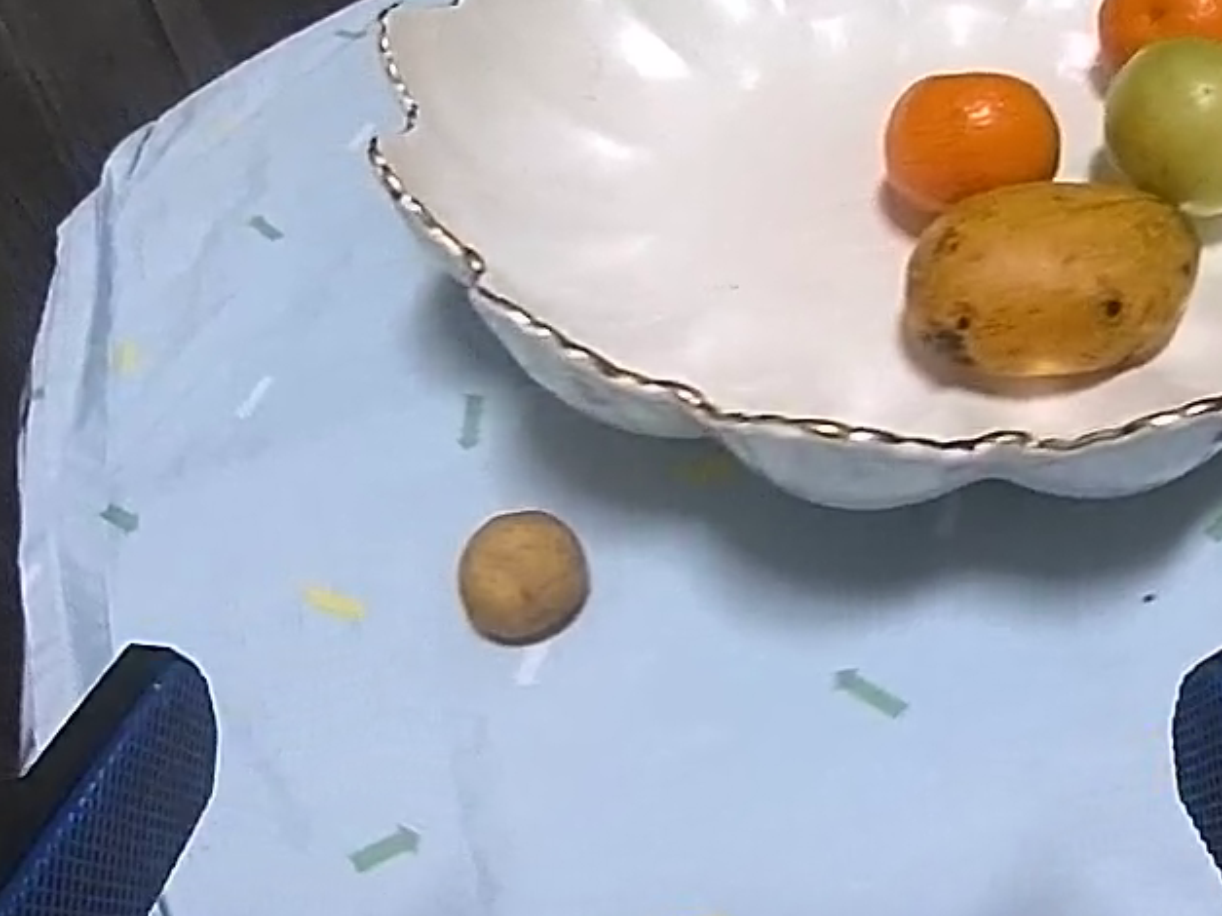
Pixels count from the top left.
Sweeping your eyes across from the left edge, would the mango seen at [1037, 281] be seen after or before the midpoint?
after
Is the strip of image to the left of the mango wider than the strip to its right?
yes
